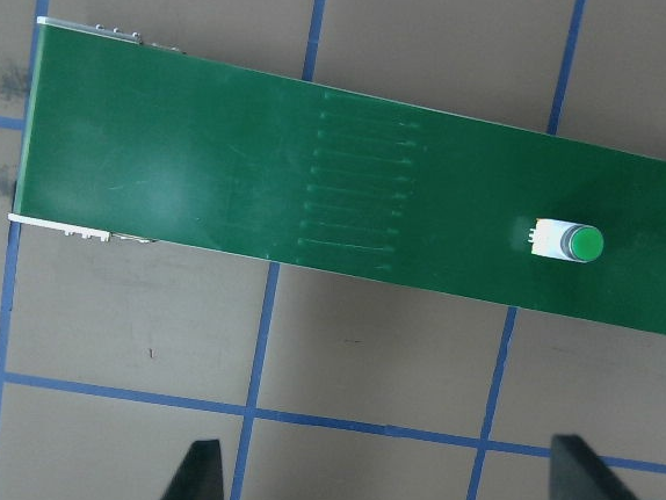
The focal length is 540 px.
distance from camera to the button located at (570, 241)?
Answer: 41.2 centimetres
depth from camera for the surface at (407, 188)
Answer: 44.4 centimetres
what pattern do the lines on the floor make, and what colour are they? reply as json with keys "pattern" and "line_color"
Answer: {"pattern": "grid", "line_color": "blue"}
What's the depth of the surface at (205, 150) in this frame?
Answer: 43.2 centimetres
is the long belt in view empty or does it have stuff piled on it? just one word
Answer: empty
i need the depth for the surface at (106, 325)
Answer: 51.4 centimetres
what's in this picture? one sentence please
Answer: a long green conveyor-like strip seen from above a tiled floor, with a small white box with a round green top near the right and dark gripper tips at the bottom edge.
